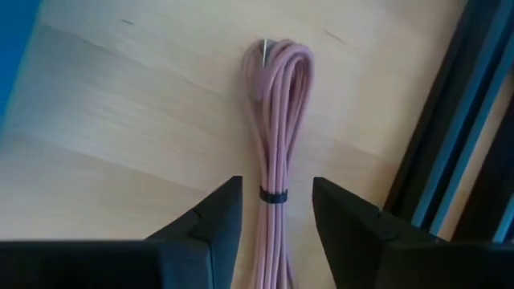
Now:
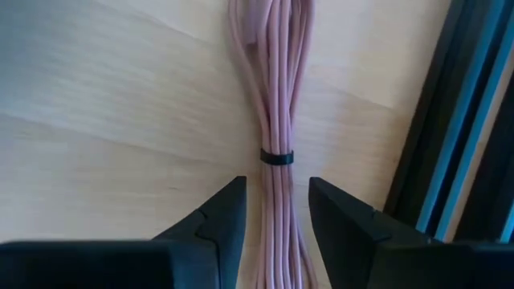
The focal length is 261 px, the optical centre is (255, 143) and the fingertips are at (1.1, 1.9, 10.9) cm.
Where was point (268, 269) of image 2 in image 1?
[258, 283]
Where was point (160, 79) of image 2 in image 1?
[176, 122]
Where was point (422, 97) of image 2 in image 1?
[409, 148]
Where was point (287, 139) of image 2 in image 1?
[282, 181]
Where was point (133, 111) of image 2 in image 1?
[151, 146]
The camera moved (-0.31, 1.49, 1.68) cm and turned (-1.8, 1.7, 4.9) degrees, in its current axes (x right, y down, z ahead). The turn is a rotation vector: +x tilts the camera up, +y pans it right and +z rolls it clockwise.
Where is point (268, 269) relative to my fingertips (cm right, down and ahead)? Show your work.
Same point in image 1: (258, 283)
Lens distortion: small
Without the rotation = (258, 283) rotated by (1.8, -1.7, -4.9) degrees = (262, 272)
Shift in x = 262 - 268 = -6 px, too small to triangulate
Estimated depth ≈ 11.6 cm
Right of the camera = (x - centre x) × depth / focal length = (268 - 255) × 11.6 / 261 = 0.6 cm
Down from the camera = (y - centre y) × depth / focal length = (269 - 143) × 11.6 / 261 = 5.6 cm
Offset = (right, down, depth) - fingertips = (0.6, 5.6, 11.6) - (1.1, 1.9, 10.9) = (-0.5, 3.7, 0.7) cm
Would closing now pinch that exact spot? no
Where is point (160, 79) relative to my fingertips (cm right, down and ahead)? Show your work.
Same point in image 1: (176, 122)
Lens distortion: small
Without the rotation = (176, 122) rotated by (1.8, -1.7, -4.9) degrees = (165, 121)
Shift in y = 121 - 79 = 42 px
Pixels from centre = 121 - 143 = -22 px
Depth = (focal length × move down - pixels from centre × move ahead) / shift = (261 × 1.49 - (-22) × 1.68) / 42 = (388.89 - (-36.96)) / 42 = 425.85 / 42 = 10.1 cm
Right of the camera = (x - centre x) × depth / focal length = (160 - 255) × 10.1 / 261 = -3.7 cm
Down from the camera = (y - centre y) × depth / focal length = (79 - 143) × 10.1 / 261 = -2.5 cm
Offset = (right, down, depth) - fingertips = (-3.7, -2.5, 10.1) - (1.1, 1.9, 10.9) = (-4.8, -4.4, -0.8) cm
Would closing now pinch that exact spot? no
